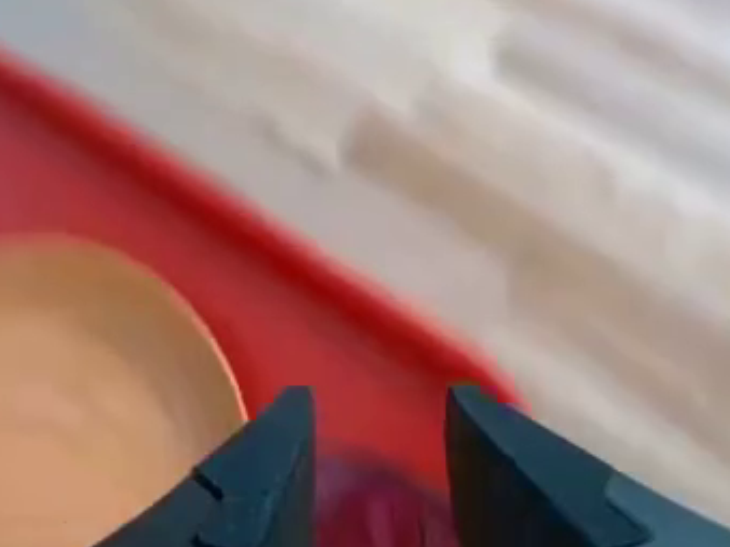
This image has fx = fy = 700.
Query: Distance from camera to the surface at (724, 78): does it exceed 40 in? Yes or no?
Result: no
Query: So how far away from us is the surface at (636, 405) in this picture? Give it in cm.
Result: 35.7 cm
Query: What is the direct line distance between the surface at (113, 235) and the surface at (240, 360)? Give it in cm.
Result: 10.5 cm
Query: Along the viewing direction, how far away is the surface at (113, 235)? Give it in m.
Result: 0.396 m
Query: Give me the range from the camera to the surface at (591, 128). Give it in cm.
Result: 38.8 cm
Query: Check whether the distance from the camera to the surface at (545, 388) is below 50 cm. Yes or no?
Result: yes
